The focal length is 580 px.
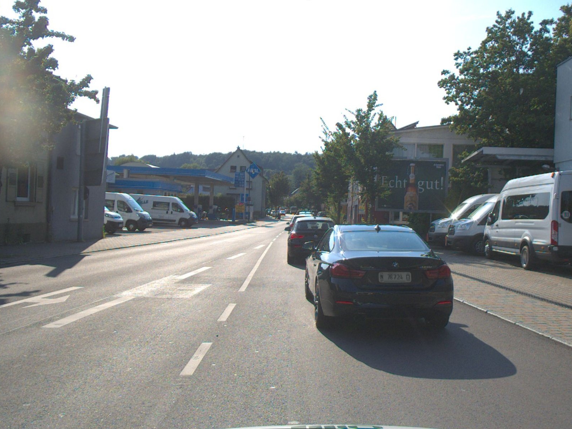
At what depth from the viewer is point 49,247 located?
894 inches

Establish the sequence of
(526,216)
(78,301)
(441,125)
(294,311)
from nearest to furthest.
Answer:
1. (294,311)
2. (78,301)
3. (526,216)
4. (441,125)

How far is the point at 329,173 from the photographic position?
47103mm

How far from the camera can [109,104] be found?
2524 cm

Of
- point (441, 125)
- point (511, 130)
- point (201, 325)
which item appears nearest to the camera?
point (201, 325)

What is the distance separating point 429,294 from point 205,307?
4.06 meters

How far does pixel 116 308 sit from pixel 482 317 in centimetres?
584

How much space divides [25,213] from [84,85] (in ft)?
21.3

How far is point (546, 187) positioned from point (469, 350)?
10799 mm

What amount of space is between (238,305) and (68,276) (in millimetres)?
6281

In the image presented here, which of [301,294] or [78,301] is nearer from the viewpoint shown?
[78,301]

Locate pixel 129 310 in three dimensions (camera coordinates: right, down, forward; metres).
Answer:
(-2.50, 1.47, 9.36)

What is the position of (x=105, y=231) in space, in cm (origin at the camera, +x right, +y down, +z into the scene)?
(-926, 81, 2995)

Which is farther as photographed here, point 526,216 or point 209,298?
point 526,216

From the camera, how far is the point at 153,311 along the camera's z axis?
9234 mm

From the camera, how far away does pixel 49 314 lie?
896 cm

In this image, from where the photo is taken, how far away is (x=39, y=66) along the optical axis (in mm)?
17356

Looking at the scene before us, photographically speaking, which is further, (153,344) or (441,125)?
(441,125)

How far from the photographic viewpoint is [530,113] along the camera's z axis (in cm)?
2688

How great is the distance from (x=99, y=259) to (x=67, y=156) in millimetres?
8474

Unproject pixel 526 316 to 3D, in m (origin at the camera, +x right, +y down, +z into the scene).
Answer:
(3.64, 1.48, 8.63)

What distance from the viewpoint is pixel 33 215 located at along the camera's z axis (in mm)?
23881

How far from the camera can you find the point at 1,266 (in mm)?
16687
